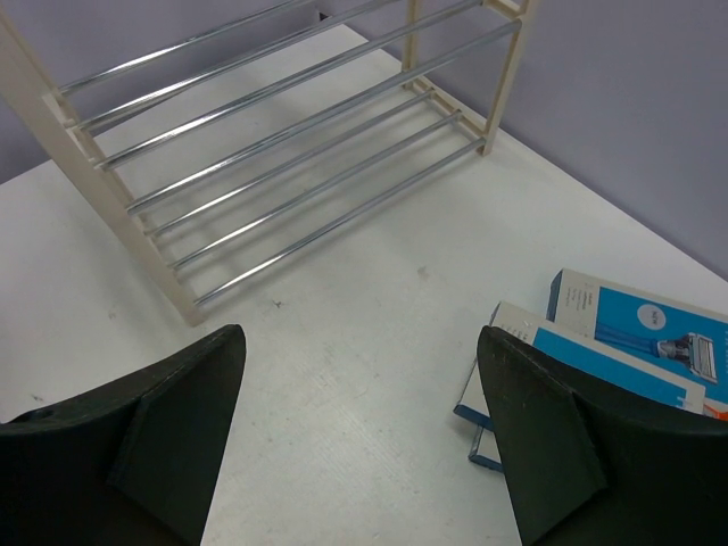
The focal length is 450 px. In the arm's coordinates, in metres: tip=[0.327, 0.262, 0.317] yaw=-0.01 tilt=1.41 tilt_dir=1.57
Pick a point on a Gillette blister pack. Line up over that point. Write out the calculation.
Gillette blister pack: pixel (676, 336)
Where the gripper would land: (364, 465)
Gap right in the picture ~ 0.317 m
Gap up in the picture ~ 0.116 m
Picture right, in the arm's axes = (cos(yaw), sin(yaw)) = (cos(-0.01), sin(-0.01)) = (1.000, -0.010)
Picture up, in the arm's axes = (-sin(yaw), cos(yaw)) = (0.010, 1.000)
Move = gap right * picture right + gap up * picture up = 0.317 * (1.000, -0.010) + 0.116 * (0.010, 1.000) = (0.318, 0.113) m
New position = tip + move = (0.327, 0.262) + (0.318, 0.113) = (0.645, 0.375) m
Distance to move = sqrt(0.318**2 + 0.113**2) = 0.337 m
Already lined up (within 0.02 m)? 0.337 >= 0.02, so no
